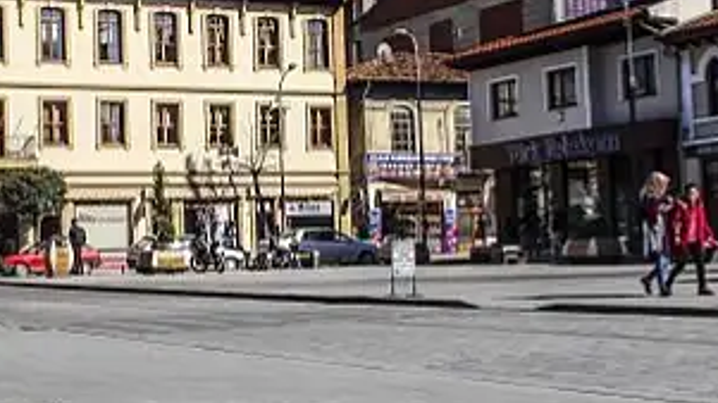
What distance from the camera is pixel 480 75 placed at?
50243mm

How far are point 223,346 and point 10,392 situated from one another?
15.6 feet

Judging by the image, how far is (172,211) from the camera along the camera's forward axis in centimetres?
5550

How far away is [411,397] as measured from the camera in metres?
9.66

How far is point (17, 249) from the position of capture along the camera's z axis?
52.3m

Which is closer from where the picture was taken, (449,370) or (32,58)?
(449,370)

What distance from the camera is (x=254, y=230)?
5730 cm

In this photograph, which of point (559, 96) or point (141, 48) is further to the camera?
point (141, 48)

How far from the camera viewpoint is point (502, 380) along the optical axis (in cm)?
1075

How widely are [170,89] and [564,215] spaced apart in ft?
59.3

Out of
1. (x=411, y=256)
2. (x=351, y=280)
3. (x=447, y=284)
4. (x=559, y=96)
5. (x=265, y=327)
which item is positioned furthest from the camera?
(x=559, y=96)

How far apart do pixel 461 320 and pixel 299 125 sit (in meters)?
41.3

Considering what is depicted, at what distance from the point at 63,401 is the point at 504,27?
53.2 meters

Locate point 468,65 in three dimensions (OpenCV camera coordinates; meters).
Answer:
(3.78, -4.74, 50.05)

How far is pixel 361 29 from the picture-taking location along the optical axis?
72.0 m

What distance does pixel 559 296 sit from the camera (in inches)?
849

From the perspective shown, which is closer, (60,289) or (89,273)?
(60,289)

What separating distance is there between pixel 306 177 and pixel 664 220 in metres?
38.9

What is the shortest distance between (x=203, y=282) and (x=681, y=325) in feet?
66.4

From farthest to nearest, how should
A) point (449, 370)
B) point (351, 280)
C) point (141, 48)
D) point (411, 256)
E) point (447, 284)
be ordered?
point (141, 48), point (351, 280), point (447, 284), point (411, 256), point (449, 370)

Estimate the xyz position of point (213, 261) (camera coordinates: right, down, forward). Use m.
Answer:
(-4.96, 2.03, 47.90)

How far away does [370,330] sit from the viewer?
16.7m

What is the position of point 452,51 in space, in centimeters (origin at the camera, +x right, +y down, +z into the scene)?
(417, -683, 6518)
